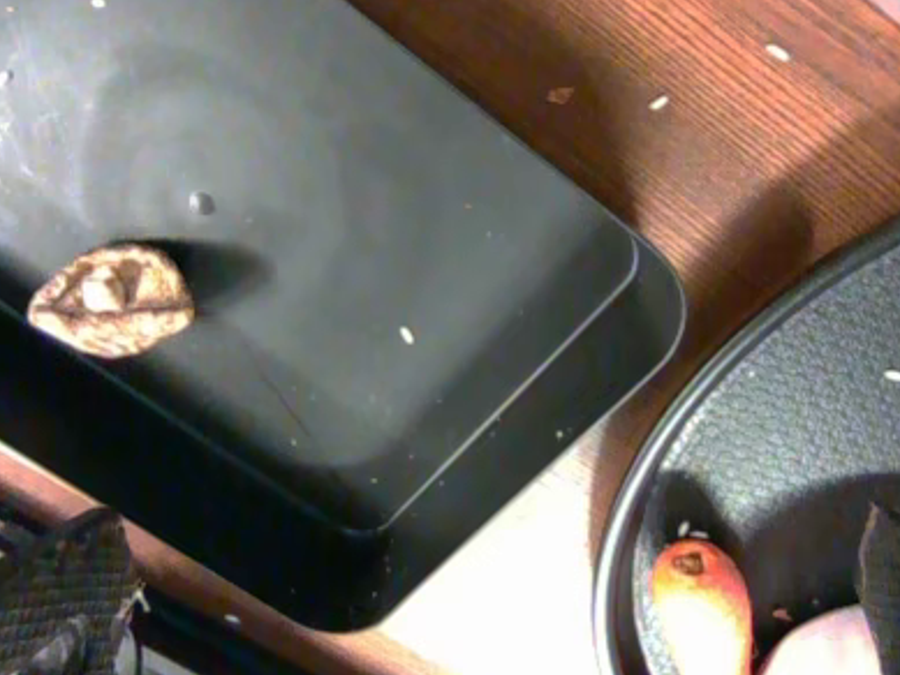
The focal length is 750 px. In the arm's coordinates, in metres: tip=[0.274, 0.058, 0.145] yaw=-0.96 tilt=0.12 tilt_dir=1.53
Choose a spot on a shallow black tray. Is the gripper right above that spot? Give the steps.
Shallow black tray: at (91, 61)
Going straight down, the gripper lands at: (544, 208)
Gap right in the picture ≈ -0.141 m
Gap up in the picture ≈ 0.043 m
Picture right, in the arm's axes = (cos(yaw), sin(yaw)) = (cos(-0.96), sin(-0.96)) = (0.574, -0.819)
Picture up, in the arm's axes = (-sin(yaw), cos(yaw)) = (0.819, 0.574)
Move = gap right × picture right + gap up × picture up = -0.141 × (0.574, -0.819) + 0.043 × (0.819, 0.574) = (-0.046, 0.140) m
Target = tip + move = (0.274, 0.058) + (-0.046, 0.140) = (0.228, 0.198) m
Length of the move = √((-0.046)² + 0.140²) = 0.147 m
Lined up (within 0.02 m)? 0.147 ≥ 0.02, so no
